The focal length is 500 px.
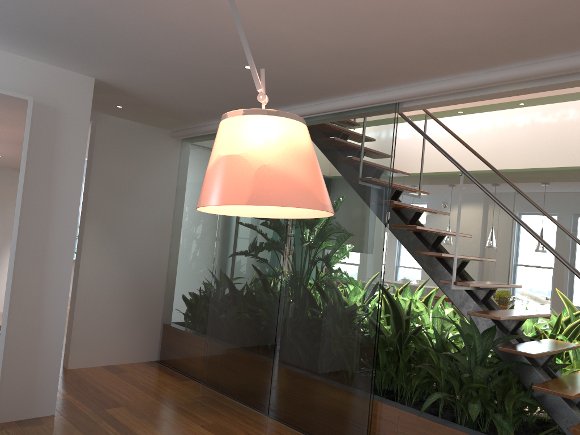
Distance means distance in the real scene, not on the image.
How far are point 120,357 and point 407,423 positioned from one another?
2.98 metres

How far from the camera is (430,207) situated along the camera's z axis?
5782 mm

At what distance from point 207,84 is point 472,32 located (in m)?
1.82

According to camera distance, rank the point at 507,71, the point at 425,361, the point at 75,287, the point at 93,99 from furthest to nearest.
the point at 75,287 > the point at 93,99 > the point at 425,361 > the point at 507,71

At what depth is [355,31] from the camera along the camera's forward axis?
238 centimetres

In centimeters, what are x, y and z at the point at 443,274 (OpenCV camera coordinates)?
(104, 39, 342)

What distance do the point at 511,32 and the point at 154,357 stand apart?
14.2ft

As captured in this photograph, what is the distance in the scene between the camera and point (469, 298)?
10.7 feet

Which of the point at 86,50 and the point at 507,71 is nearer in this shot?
the point at 507,71

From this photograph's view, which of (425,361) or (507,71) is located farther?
(425,361)

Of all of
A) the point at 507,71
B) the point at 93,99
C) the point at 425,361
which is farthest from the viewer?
the point at 93,99

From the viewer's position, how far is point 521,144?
4.95m

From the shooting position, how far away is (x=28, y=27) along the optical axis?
273 centimetres

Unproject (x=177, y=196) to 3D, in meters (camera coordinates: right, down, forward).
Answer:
(-1.16, -0.21, 5.16)

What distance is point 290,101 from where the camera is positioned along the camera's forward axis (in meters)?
3.65

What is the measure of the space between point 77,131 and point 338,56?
6.29ft

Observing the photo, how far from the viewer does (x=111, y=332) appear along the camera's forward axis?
4782 millimetres

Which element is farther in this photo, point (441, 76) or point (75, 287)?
point (75, 287)

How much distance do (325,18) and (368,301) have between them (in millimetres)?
1757

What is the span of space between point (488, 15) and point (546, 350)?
188 centimetres

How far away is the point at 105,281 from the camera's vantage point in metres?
4.72

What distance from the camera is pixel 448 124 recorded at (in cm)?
555

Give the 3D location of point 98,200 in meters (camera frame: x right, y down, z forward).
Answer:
(-1.77, -0.16, 4.66)
